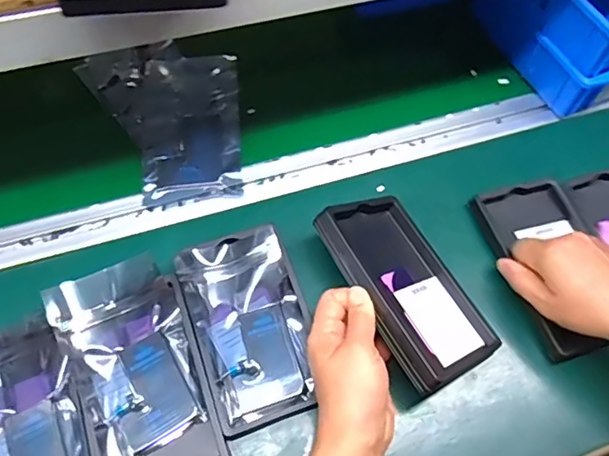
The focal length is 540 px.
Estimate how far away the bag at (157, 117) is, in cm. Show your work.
Edges: (73, 69), (237, 70)
True size ≈ 16.8 cm
Size in the image = √((237 − 73)² + (70 − 69)²) = 164 px
Depth = focal length × true size ÷ size in the image = 540 × 16.8 ÷ 164 = 55.3 cm
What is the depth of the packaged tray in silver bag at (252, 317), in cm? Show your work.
Edges: (225, 236), (279, 418)
True size ≈ 15.6 cm
Size in the image = √((279 − 225)² + (418 − 236)²) = 190 px
Depth = focal length × true size ÷ size in the image = 540 × 15.6 ÷ 190 = 44.3 cm
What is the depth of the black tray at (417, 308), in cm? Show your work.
Edges: (345, 203), (460, 376)
True size ≈ 16.9 cm
Size in the image = √((460 − 345)² + (376 − 203)²) = 208 px
Depth = focal length × true size ÷ size in the image = 540 × 16.9 ÷ 208 = 43.9 cm
